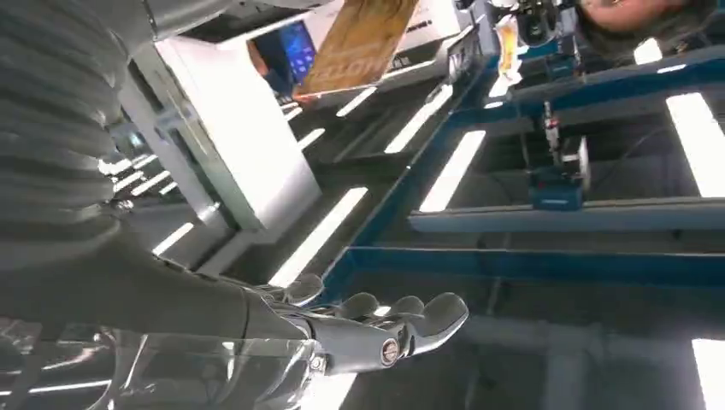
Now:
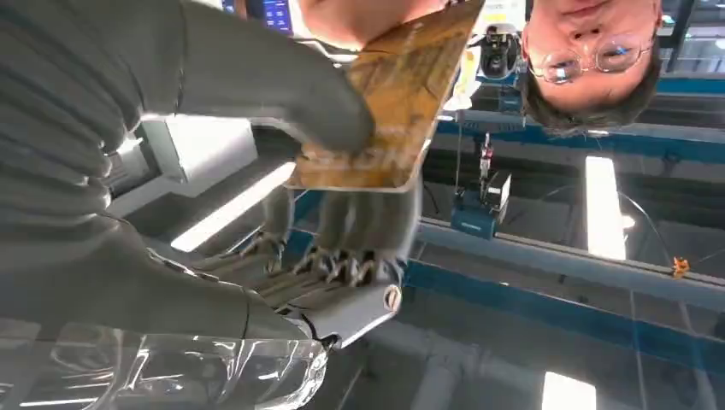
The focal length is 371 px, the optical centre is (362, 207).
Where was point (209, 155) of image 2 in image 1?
[279, 201]
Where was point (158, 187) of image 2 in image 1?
[241, 242]
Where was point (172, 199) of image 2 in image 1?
[255, 250]
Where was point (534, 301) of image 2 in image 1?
[652, 264]
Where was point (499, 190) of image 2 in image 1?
[576, 156]
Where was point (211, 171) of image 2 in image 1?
[283, 215]
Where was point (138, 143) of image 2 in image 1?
[216, 207]
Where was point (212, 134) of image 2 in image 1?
[276, 181]
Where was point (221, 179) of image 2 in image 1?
[294, 221]
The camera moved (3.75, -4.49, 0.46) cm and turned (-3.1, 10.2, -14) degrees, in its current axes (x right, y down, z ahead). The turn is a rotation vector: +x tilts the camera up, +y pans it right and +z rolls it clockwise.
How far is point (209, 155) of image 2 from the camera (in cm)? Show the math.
In image 1: (279, 201)
Lens distortion: small
Without the rotation = (279, 201) rotated by (3.1, -10.2, 14) degrees = (213, 151)
Shift in x = 213 - 209 = 4 px, too small to triangulate
Depth by eye: about 374.0 cm
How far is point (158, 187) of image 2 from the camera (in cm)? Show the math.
In image 1: (241, 242)
Lens distortion: small
Without the rotation = (241, 242) rotated by (3.1, -10.2, 14) degrees = (161, 183)
Shift in y = 183 - 187 = -4 px, too small to triangulate
Depth by eye: about 382.1 cm
